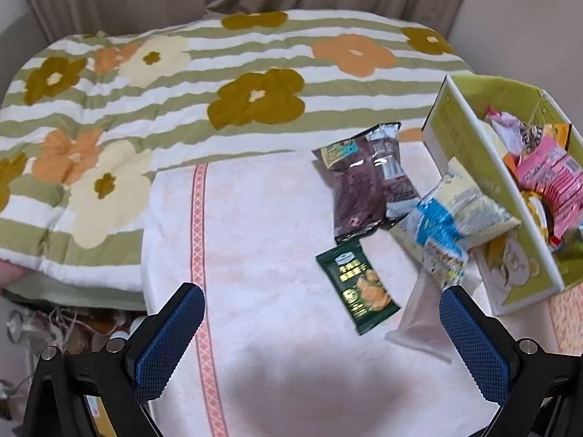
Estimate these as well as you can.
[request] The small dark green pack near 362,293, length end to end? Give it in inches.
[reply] roughly 3.8in
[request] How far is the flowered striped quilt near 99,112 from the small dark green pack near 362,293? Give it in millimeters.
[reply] roughly 918mm
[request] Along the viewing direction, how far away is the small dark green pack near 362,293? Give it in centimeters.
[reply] roughly 28.8cm
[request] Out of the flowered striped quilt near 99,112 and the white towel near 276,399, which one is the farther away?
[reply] the flowered striped quilt
